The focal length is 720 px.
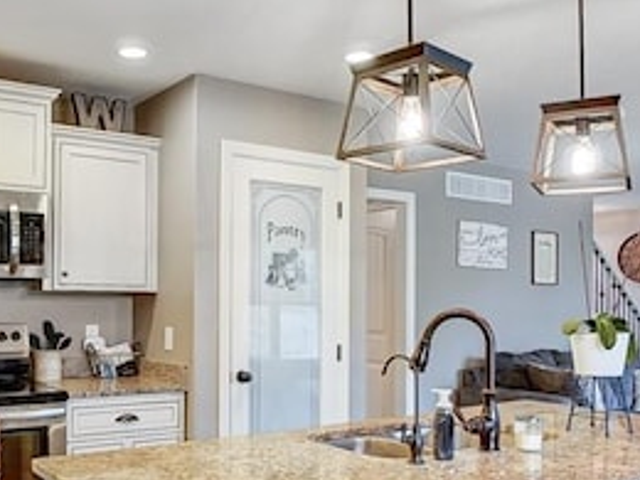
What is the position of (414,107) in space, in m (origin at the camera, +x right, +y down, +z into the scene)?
(0.23, -0.33, 1.93)

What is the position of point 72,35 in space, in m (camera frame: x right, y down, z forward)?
(-1.11, -0.90, 3.17)

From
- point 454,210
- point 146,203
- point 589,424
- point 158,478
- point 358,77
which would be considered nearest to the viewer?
point 158,478

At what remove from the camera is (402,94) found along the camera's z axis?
6.52 feet

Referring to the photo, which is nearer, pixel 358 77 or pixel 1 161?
pixel 358 77

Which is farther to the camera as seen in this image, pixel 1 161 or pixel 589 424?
pixel 1 161

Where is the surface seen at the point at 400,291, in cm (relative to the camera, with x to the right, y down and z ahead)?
(59, 42, 570)

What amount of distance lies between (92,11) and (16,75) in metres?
0.99

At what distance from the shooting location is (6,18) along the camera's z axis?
2960 millimetres

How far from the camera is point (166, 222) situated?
3.90 metres

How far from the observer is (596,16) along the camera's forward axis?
3.29 m

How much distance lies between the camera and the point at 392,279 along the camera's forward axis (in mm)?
5810

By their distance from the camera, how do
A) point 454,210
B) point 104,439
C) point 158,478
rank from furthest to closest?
point 454,210, point 104,439, point 158,478

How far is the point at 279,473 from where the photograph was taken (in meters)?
1.81

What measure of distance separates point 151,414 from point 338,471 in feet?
6.07

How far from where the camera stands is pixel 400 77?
2007mm

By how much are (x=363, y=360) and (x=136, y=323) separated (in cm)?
138

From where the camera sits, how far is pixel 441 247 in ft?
19.4

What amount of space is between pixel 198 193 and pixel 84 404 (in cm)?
121

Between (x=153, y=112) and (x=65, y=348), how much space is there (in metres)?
1.44

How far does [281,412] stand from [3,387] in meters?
1.48

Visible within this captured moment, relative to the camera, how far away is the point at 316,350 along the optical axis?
4.09m

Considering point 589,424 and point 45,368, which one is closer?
point 589,424
